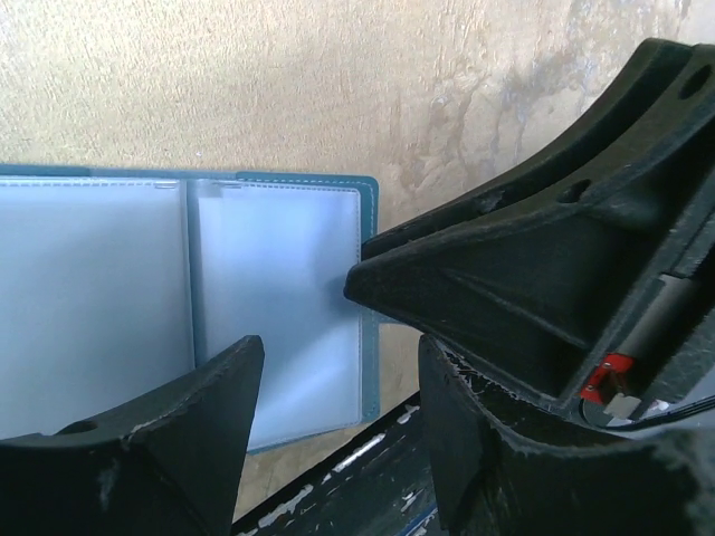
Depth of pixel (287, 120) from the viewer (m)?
0.156 m
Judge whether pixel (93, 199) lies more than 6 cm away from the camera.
Yes
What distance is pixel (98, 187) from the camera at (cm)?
11.4 cm
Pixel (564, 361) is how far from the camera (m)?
0.133 m
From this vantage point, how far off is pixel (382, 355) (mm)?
201 mm
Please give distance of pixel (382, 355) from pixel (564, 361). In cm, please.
8.7 cm
